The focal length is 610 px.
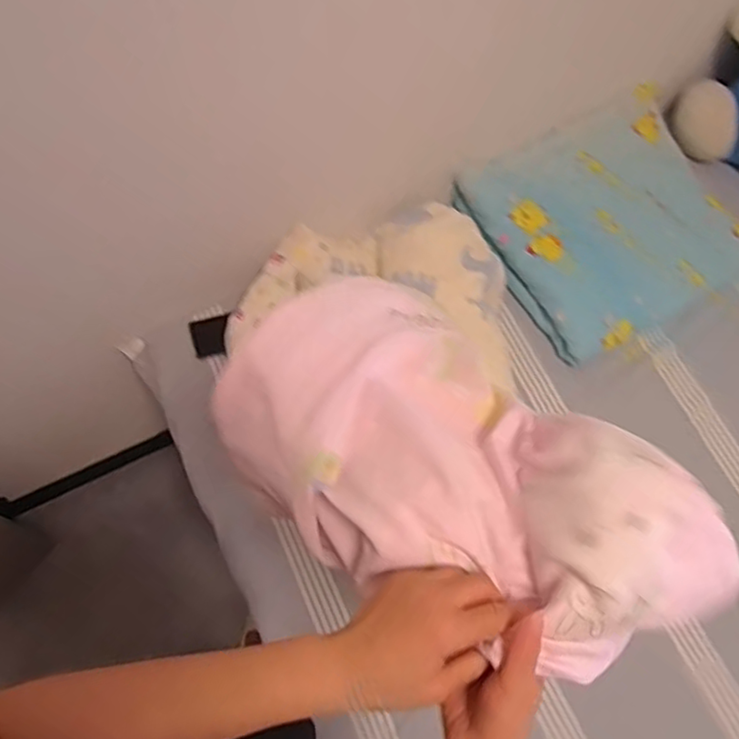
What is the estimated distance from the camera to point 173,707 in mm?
373

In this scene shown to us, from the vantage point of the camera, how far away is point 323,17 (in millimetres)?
947

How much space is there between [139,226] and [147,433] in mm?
520

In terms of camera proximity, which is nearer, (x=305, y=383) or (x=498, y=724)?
(x=498, y=724)

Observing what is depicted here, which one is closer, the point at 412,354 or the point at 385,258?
the point at 412,354

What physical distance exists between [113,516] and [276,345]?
106.0 centimetres

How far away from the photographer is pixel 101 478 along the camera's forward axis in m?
1.369

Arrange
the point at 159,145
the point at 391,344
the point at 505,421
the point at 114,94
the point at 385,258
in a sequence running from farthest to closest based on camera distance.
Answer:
1. the point at 385,258
2. the point at 159,145
3. the point at 114,94
4. the point at 391,344
5. the point at 505,421

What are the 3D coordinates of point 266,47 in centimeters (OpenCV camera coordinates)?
(-15.0, -47.0, 92.4)

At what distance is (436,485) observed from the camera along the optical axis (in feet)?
1.439

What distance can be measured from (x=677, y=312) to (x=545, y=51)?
1.713 ft

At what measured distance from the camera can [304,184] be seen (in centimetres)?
110.6

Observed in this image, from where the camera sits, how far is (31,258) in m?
0.848

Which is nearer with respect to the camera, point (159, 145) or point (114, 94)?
point (114, 94)

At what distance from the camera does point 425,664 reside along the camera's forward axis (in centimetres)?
37.0

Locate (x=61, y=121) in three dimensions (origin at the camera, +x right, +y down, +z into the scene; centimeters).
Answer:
(-36.8, -29.5, 75.5)

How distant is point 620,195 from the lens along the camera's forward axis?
3.672ft

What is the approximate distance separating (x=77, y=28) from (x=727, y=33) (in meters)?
1.056

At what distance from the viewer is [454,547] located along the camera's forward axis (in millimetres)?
420

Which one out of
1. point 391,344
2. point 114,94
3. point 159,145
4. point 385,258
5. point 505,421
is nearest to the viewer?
point 505,421

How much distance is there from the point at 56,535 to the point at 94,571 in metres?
0.122

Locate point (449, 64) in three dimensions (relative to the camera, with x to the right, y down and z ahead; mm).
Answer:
(141, -531, 1092)

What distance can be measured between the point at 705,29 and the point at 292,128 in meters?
0.752
